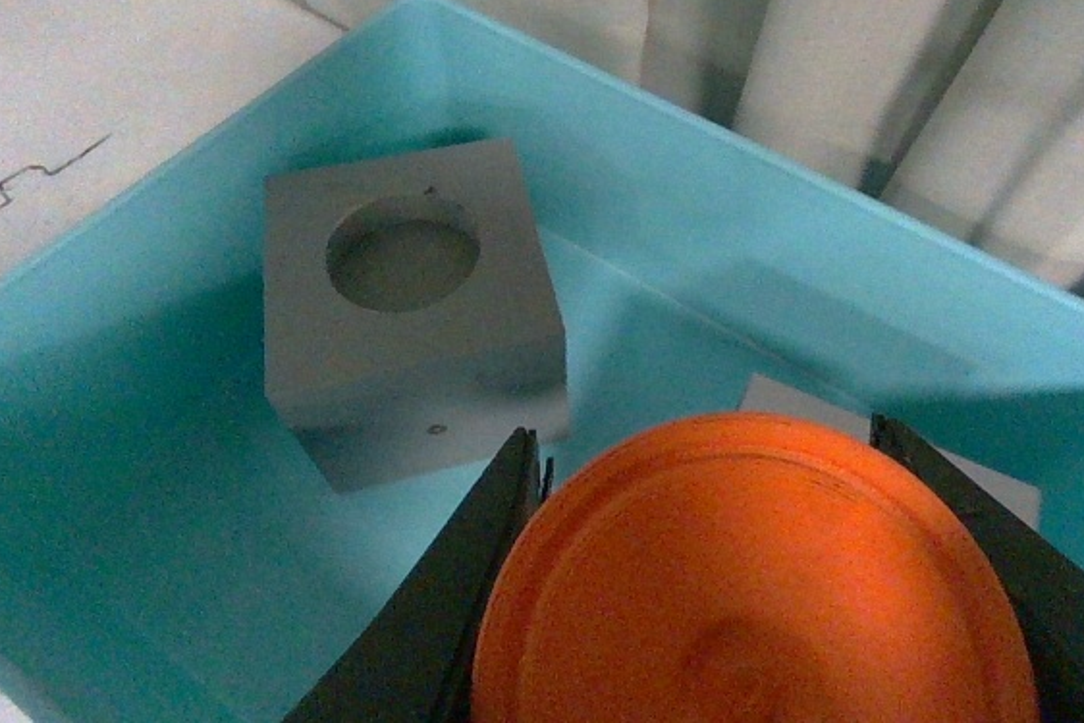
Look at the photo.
Hey, how wide's the gray cube? No need to be exact.
Measured across, the gray cube comes to 0.09 meters.
Roughly how far is the gray cube at 419,338 from the blue box at 182,569 in the actual scene? No need to be exact.
Straight-line distance, the gray cube at 419,338 to the blue box at 182,569: 0.12 meters.
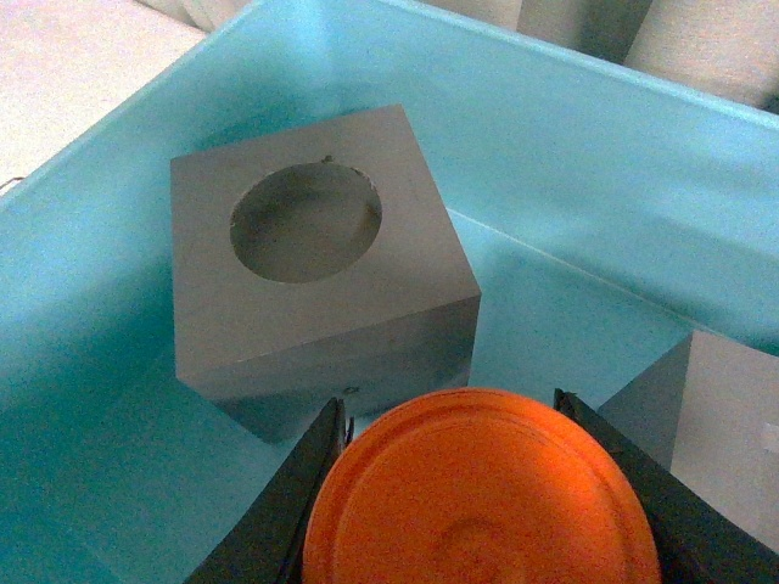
Roughly how far is the blue box at 610,191 from the gray cube at 325,282 in the actual scene? No need to be exact.
Straight-line distance, the blue box at 610,191 to the gray cube at 325,282: 0.13 meters.
